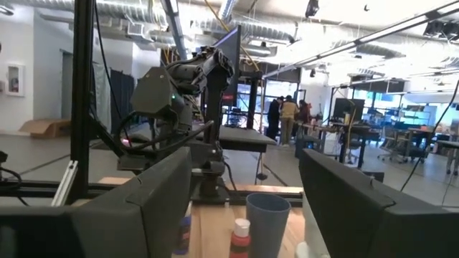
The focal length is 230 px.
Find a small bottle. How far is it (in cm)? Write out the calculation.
Position in the image: (239, 236)
Endpoints: (231, 237), (249, 239)
Size in pixels = √((249 - 231)² + (239 - 237)²) = 18 px
Physical size ≈ 3.2 cm
Depth = focal length · physical size / size in pixels = 230 · 3.2 / 18 = 40.9 cm
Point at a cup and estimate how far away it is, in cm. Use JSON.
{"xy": [273, 217], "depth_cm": 40.1}
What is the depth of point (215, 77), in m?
0.644
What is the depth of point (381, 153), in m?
5.329
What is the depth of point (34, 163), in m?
3.156
